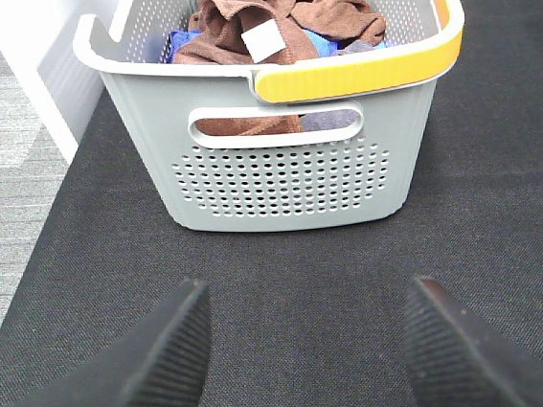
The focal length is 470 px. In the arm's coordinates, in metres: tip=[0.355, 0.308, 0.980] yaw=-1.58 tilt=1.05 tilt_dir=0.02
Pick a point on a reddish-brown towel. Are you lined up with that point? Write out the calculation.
Reddish-brown towel: pixel (251, 23)
Spot straight below the gripper: below the image
Offset right in the image ≈ -0.050 m
Offset up in the image ≈ 0.327 m
Image right, in the arm's axes = (cos(yaw), sin(yaw)) = (cos(-1.58), sin(-1.58)) = (-0.009, -1.000)
Image up, in the arm's axes = (-sin(yaw), cos(yaw)) = (1.000, -0.009)
Move = offset right × image right + offset up × image up = -0.050 × (-0.009, -1.000) + 0.327 × (1.000, -0.009) = (0.327, 0.047) m
Goal = tip + move = (0.355, 0.308) + (0.327, 0.047) = (0.682, 0.355) m
Length of the move = √(0.327² + 0.047²) = 0.330 m
Lined up (within 0.02 m)? 0.330 ≥ 0.02, so no
